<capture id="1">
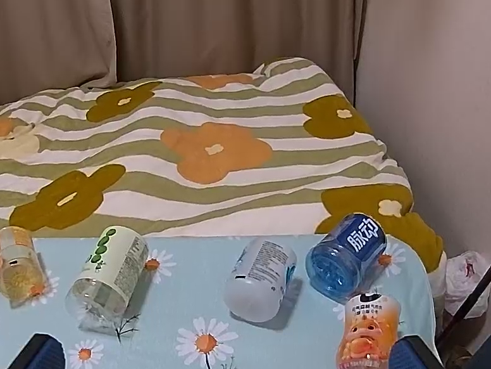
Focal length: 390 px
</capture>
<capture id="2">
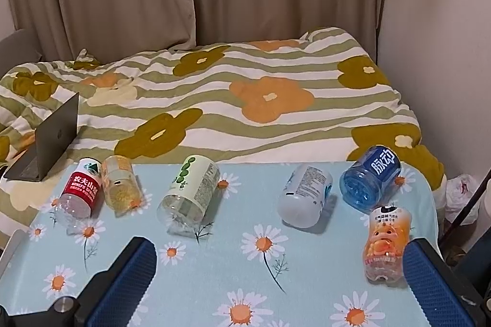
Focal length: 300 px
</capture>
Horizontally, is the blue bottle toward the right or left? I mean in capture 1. right
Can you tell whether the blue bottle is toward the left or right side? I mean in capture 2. right
